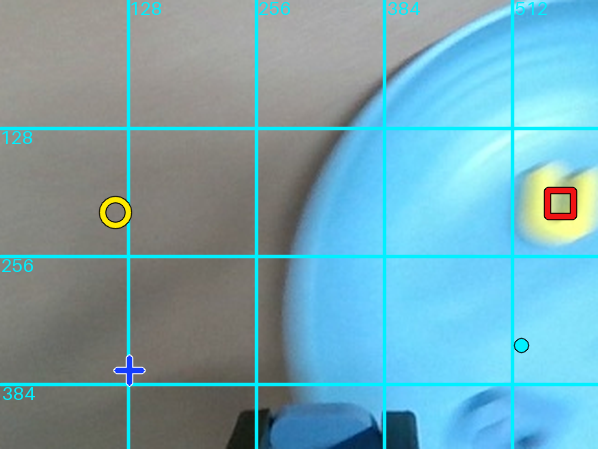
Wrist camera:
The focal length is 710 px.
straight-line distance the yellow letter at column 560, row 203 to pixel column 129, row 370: 15 centimeters
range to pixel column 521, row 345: 24 centimeters
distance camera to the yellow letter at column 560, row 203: 23 centimeters
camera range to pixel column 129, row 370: 24 centimeters
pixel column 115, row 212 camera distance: 23 centimeters
